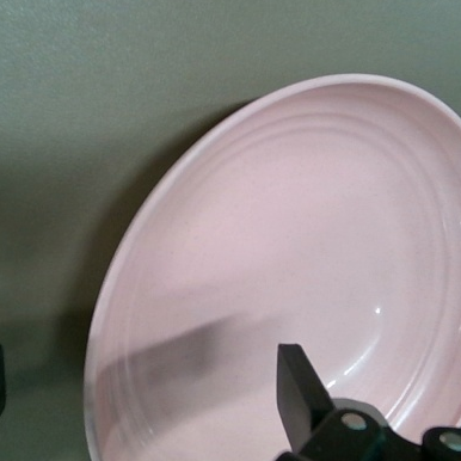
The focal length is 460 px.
Question: Measure the sideways offset of the pink plate seen at <330, 222> from the jaws. Give it in inches. Digits only. Use signs: + is right.
Answer: 3.0

Question: Gripper frame: the pink plate seen at <330, 222>'s up/down offset from the tool axis? Give it in inches. Digits only. Positive means down.
Answer: -1.6

Question: how far till the fingertips are even with the pink plate seen at <330, 222>
Give it in inches. Digits only.
Answer: 1.3

